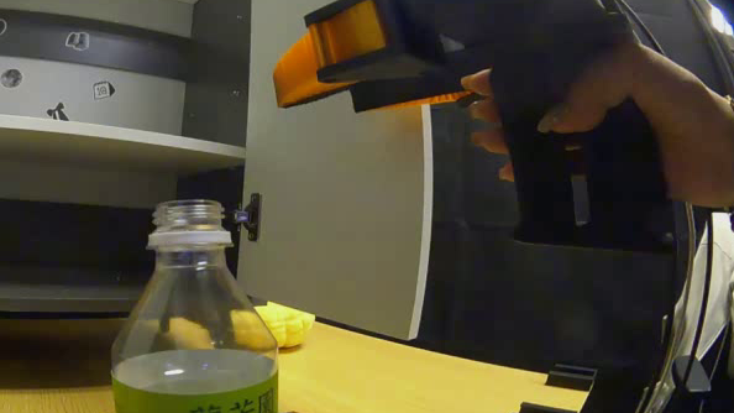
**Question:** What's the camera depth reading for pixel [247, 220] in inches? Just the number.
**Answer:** 18.2

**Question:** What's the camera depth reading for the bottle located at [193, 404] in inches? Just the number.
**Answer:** 3.6

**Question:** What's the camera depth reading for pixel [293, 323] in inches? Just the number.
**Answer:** 25.3

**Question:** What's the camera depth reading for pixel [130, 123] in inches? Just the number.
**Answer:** 24.1

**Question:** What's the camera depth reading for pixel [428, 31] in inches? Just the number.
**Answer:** 7.5

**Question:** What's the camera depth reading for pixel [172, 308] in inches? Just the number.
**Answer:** 4.2

